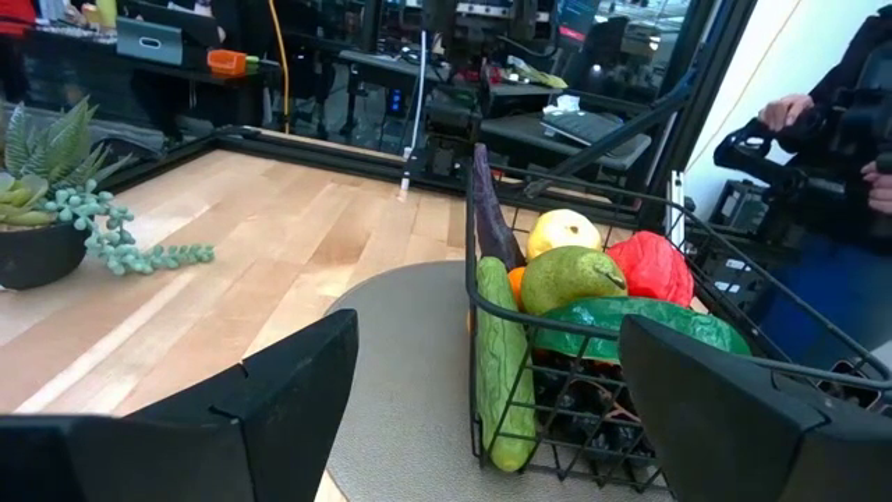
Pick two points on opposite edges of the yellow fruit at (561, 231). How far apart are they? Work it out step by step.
Physical size ≈ 6.3 cm
Edge pixels: (529, 237), (594, 226)
Size in pixels = √((594 − 529)² + (237 − 226)²) = 66 px
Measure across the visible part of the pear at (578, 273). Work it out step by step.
Physical size ≈ 7.2 cm
Edge pixels: (522, 287), (617, 265)
Size in pixels = √((617 − 522)² + (287 − 265)²) = 98 px
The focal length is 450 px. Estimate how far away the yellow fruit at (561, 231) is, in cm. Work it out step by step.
Distance from the camera = focal length × physical size / size in pixels = 450 × 6.3 / 66 = 43.0 cm
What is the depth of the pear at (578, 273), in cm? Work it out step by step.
Distance from the camera = focal length × physical size / size in pixels = 450 × 7.2 / 98 = 33.1 cm
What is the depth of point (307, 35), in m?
2.91
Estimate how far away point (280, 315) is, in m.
0.38
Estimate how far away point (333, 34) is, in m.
2.92
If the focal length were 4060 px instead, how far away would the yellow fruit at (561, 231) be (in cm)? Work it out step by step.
Distance from the camera = focal length × physical size / size in pixels = 4060 × 6.3 / 66 = 387.5 cm
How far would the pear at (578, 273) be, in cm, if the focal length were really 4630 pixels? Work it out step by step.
Distance from the camera = focal length × physical size / size in pixels = 4630 × 7.2 / 98 = 340.2 cm
